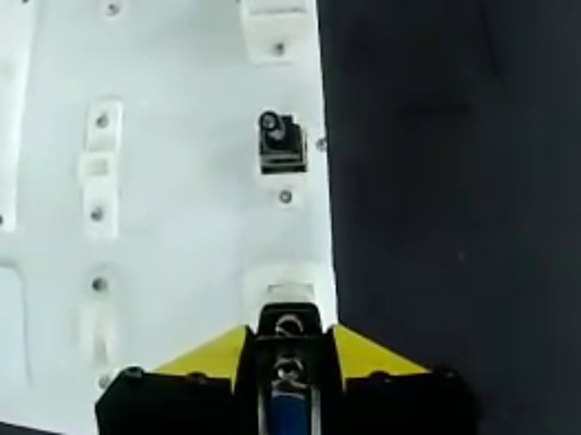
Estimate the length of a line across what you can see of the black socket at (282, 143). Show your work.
Real size ~ 2.1 cm
Edges: (282, 115), (282, 173)
Size in the image = 173 - 115 = 58 px
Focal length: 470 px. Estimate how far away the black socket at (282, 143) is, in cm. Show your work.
Depth = focal length * real size / size in the image = 470 * 2.1 / 58 = 17.0 cm
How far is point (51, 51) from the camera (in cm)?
19.5
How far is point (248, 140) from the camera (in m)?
0.188
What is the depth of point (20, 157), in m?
0.184
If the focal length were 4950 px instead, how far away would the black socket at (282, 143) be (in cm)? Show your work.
Depth = focal length * real size / size in the image = 4950 * 2.1 / 58 = 179.2 cm
